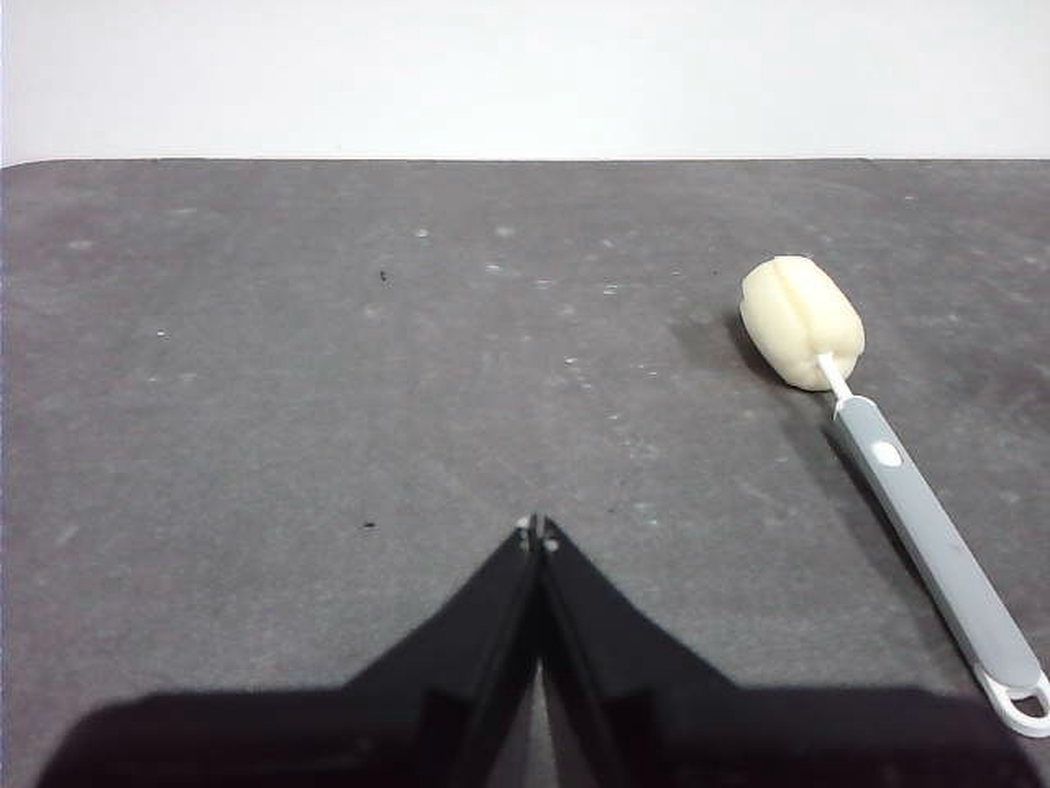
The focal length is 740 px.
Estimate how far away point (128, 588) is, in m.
0.267
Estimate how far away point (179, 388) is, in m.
0.375
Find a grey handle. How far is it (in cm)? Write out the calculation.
Location: (972, 606)
Opposite edges: (913, 559), (958, 531)
Apparent size = √((958 - 913)² + (559 - 531)²) = 53 px
True size ≈ 2.0 cm
Depth = focal length · true size / apparent size = 740 · 2.0 / 53 = 27.9 cm
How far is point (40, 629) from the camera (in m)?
0.250
